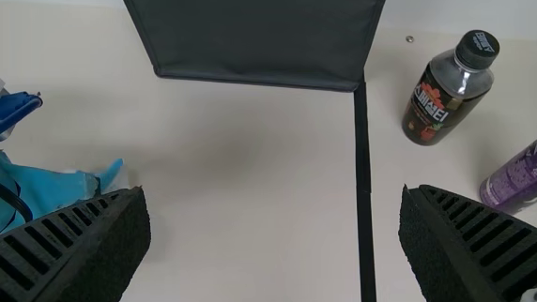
the bottle at (455, 80) grip opening (centimeters) ... 7.1
the bottle at (455, 80) z-depth (centimeters) ... 40.3
max dimension of the bottle at (455, 80) (centimeters) ... 16.5
